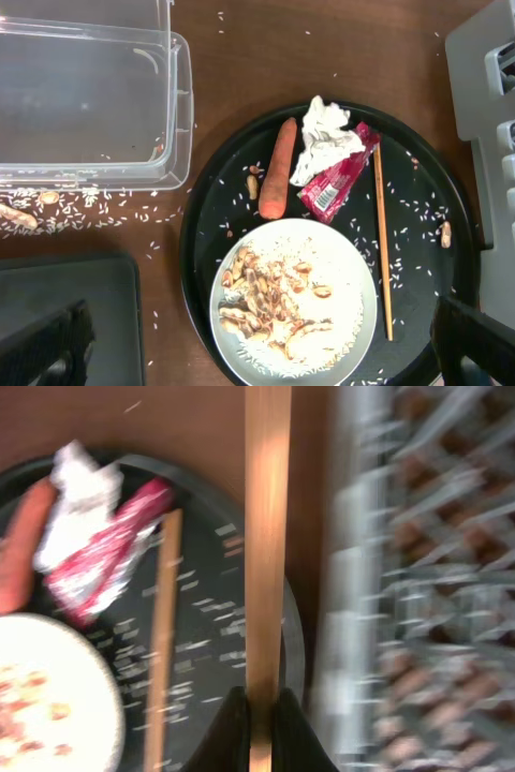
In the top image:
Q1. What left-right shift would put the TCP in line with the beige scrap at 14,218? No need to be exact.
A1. Left 26 cm

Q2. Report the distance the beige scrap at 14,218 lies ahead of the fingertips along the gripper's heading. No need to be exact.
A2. Approx. 23 cm

